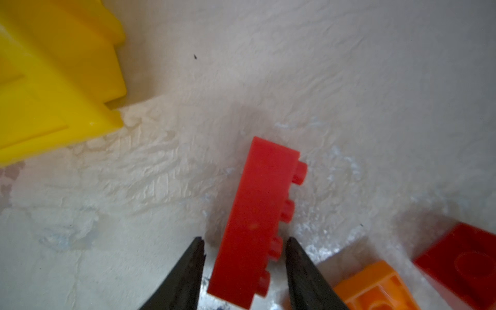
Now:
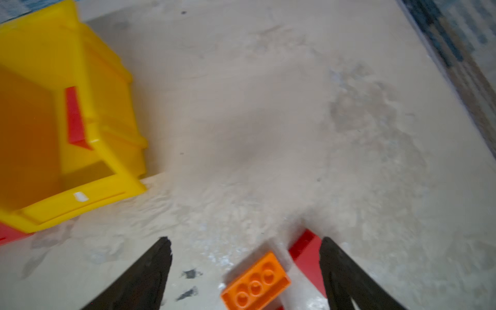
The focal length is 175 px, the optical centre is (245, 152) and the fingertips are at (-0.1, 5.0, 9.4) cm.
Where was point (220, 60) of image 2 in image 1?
out of view
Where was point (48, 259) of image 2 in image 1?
out of view
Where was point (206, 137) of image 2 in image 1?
[242, 21]
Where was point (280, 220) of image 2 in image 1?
[402, 202]
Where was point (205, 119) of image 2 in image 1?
out of view
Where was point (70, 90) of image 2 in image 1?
out of view
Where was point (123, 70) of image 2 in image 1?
out of view
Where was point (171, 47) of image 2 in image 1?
out of view
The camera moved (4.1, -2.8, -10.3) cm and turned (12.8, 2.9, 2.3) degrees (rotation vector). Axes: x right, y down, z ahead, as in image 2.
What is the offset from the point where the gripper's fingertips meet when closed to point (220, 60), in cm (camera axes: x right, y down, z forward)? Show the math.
Same point in image 1: out of view, so can't triangulate
Depth by eye ~ 23.4 cm
Right of the camera ~ -3.3 cm
Down from the camera ~ -11.5 cm
Offset = (right, down, depth) - fingertips = (-3.3, -11.5, 23.4) - (-0.1, 5.0, 9.4) = (-3.2, -16.5, 14.0) cm
Between the fingers? no
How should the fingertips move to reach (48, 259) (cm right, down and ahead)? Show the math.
Same point in image 1: out of view, so can't triangulate
Depth by eye ~ 19.7 cm
Right of the camera ~ -22.2 cm
Down from the camera ~ 11.3 cm
Offset = (right, down, depth) - fingertips = (-22.2, 11.3, 19.7) - (-0.1, 5.0, 9.4) = (-22.1, 6.3, 10.3) cm
Between the fingers? no
